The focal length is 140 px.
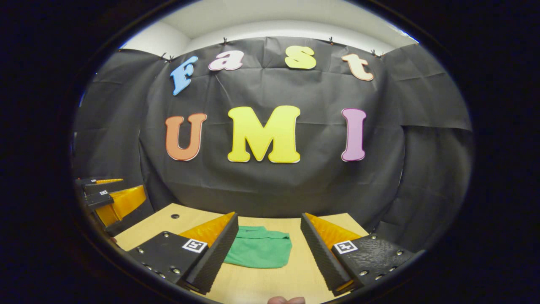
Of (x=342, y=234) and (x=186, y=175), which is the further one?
(x=186, y=175)

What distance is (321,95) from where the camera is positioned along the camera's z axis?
63.3cm

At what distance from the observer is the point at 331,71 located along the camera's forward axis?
629 mm

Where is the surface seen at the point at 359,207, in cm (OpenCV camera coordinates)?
(54.6, 35.8, 64.3)

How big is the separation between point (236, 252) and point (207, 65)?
1.16 metres

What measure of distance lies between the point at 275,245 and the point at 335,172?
482 mm

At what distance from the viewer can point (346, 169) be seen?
0.62 m

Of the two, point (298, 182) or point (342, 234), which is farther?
point (298, 182)

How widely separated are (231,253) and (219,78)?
3.232 feet

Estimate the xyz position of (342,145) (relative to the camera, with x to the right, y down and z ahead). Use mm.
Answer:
(366, -62, 613)

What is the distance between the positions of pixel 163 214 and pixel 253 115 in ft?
2.68

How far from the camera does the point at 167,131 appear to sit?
64.5 cm

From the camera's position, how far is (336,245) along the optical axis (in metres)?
0.07

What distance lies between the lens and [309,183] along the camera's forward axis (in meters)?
0.64

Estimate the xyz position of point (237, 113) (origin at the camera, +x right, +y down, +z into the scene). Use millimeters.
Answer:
(-167, -245, 645)

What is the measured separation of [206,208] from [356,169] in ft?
2.92

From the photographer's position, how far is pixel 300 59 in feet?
2.10

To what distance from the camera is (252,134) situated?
2.112 feet

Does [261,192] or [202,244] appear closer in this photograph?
[202,244]

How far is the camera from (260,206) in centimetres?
67.1

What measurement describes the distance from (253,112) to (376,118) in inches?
28.63
